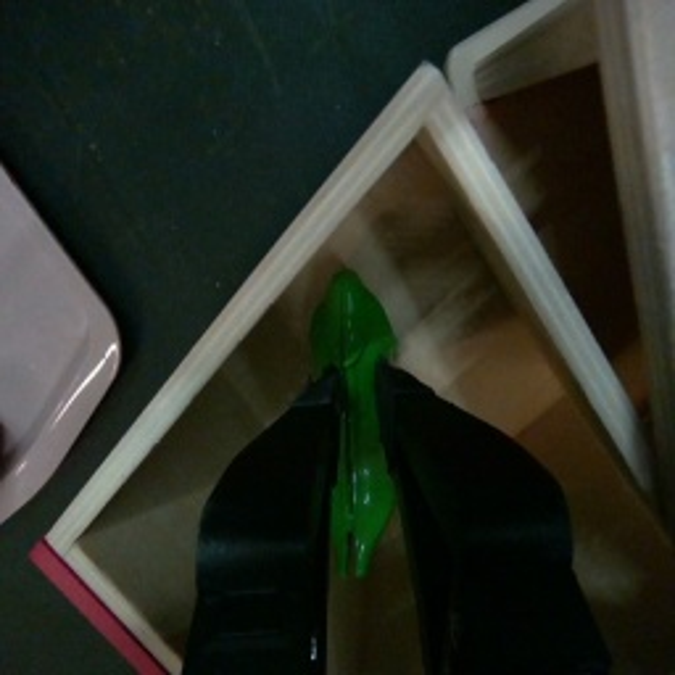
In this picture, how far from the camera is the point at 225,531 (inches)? 2.8 inches
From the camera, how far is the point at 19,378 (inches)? 6.8 inches
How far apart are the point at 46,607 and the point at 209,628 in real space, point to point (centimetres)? 19.9 centimetres
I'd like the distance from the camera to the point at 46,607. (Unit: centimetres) 20.5 centimetres
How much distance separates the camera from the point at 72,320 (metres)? 0.167 metres
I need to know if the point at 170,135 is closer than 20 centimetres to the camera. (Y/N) Y
